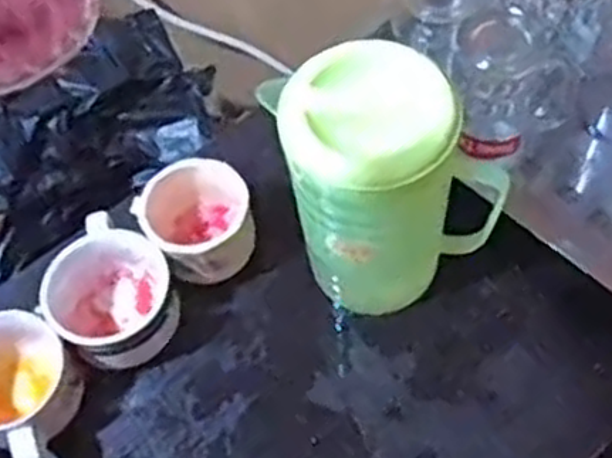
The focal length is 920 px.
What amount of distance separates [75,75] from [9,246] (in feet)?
0.519

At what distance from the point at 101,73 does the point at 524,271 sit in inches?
15.90

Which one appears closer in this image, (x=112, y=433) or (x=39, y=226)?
(x=112, y=433)

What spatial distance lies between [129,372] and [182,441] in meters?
0.068

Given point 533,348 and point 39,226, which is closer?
point 533,348

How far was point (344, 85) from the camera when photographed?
1.823 feet

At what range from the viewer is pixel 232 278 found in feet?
2.320

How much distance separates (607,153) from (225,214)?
12.57 inches

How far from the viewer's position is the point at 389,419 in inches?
26.18

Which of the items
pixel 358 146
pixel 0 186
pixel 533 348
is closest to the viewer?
pixel 358 146

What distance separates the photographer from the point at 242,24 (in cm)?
105.0

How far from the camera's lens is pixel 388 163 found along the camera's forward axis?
530mm

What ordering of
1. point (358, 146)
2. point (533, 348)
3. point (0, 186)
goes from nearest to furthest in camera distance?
point (358, 146) → point (533, 348) → point (0, 186)

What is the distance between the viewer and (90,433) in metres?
0.680

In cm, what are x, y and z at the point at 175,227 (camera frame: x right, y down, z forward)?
(-9.7, -0.3, 72.0)

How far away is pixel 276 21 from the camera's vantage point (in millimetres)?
1042

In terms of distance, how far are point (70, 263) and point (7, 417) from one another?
0.112 metres

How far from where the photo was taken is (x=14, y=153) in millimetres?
804

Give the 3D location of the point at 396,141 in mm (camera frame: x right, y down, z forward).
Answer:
(54, -52, 536)

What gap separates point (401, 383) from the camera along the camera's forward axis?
2.220 feet

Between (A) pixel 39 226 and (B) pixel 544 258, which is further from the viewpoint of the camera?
(A) pixel 39 226

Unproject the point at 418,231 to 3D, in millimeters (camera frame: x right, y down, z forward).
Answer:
(84, 1, 676)

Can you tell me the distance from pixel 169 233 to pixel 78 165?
0.153 m
